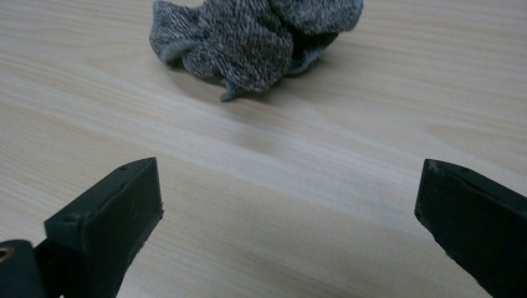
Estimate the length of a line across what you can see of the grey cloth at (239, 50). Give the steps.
Actual size ≈ 11.3 cm
Endpoints: (153, 50), (323, 50)
Size in the image = 323 - 153 = 170 px
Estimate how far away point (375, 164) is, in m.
0.146
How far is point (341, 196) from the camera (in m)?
0.139
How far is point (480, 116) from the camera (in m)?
0.155
